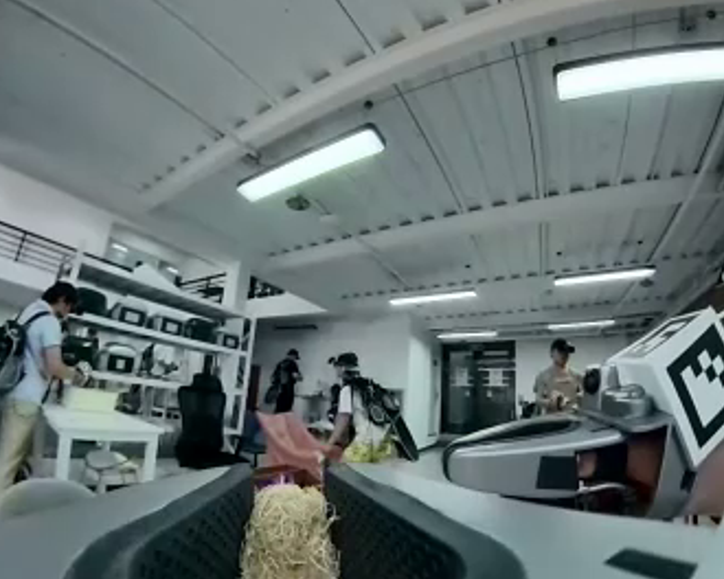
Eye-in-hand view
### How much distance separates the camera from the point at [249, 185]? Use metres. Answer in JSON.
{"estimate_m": 2.299}

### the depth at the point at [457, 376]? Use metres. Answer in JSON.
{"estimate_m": 6.516}

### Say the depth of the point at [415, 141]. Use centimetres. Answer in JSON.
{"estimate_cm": 240.7}

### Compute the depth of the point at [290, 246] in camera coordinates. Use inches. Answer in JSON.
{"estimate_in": 164.2}

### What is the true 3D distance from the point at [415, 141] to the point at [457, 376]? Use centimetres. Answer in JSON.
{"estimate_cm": 518.3}

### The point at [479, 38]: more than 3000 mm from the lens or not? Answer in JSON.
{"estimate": false}

